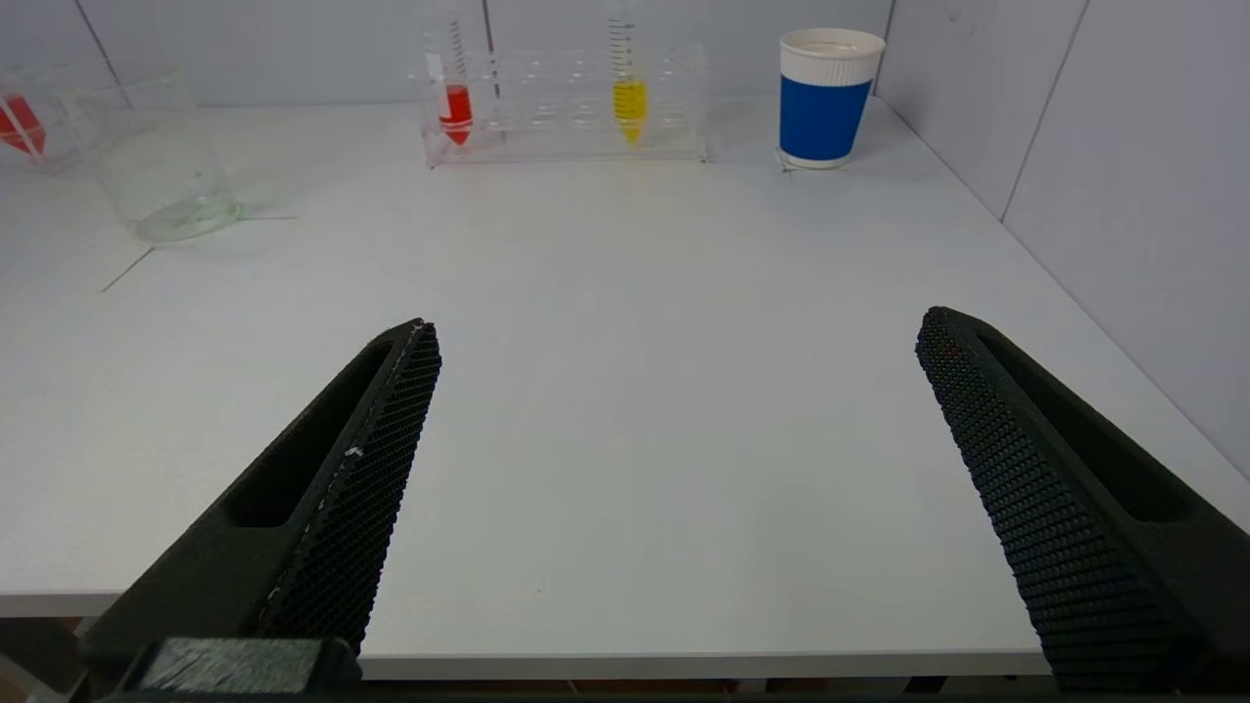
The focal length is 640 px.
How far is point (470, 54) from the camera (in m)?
0.644
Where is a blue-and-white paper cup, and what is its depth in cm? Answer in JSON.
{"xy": [831, 57], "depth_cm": 45.2}
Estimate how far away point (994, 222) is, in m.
0.443
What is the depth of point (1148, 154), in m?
0.311
